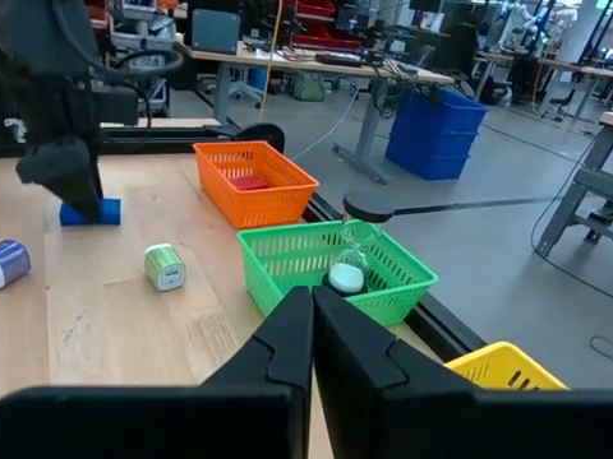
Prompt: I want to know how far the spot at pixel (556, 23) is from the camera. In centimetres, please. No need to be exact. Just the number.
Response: 476

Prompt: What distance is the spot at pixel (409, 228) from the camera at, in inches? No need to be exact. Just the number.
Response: 92

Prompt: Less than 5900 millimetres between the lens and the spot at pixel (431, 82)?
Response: yes

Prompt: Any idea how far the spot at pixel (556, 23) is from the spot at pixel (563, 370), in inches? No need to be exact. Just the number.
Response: 180

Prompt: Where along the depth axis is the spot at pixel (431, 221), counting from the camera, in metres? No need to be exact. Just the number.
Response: 2.46

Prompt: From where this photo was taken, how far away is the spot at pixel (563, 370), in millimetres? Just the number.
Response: 1566

